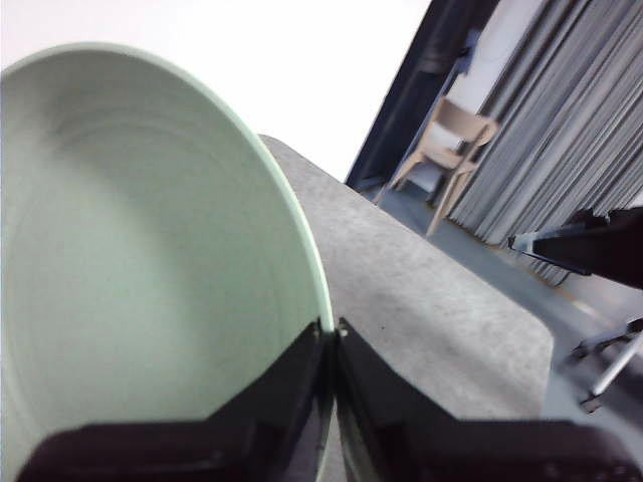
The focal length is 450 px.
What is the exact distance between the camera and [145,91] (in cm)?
15.7

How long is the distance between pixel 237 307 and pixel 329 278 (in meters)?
0.548

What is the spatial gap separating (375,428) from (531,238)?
30.4 cm

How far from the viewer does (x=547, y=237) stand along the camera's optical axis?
330mm

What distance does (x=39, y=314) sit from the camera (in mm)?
186

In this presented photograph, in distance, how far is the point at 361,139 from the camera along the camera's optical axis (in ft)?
5.558

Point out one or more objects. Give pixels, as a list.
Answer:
- chair [452,141]

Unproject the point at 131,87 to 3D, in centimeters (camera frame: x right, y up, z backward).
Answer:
(-6.8, 5.3, -15.7)

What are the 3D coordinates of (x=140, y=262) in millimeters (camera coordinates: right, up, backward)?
(-75, -8, -182)

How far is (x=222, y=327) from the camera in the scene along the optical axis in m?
0.176

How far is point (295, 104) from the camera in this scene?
3.841 ft

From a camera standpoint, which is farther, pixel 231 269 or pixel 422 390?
pixel 422 390

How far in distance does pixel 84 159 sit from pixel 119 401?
96mm

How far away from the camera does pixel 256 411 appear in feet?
0.270

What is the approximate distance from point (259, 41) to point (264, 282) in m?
0.868

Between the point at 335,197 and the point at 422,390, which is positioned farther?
the point at 335,197

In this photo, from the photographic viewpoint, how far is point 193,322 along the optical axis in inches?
7.08

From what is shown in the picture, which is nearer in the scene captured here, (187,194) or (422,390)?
(187,194)
